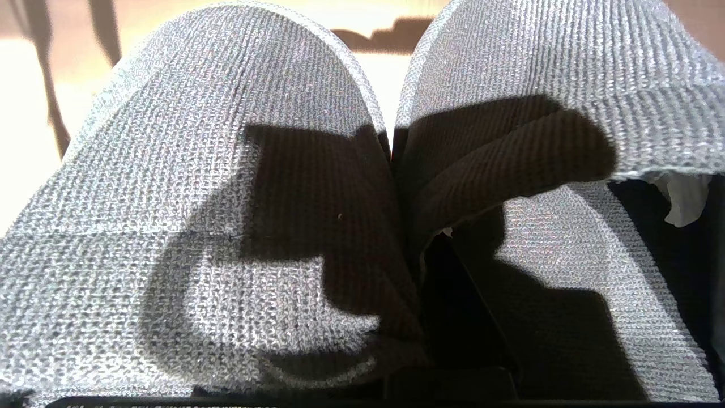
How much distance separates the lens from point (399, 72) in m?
0.41

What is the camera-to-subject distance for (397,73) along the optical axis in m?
0.41

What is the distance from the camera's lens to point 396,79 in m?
0.42

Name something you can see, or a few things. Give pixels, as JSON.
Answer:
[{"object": "slippers", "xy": [226, 198]}]
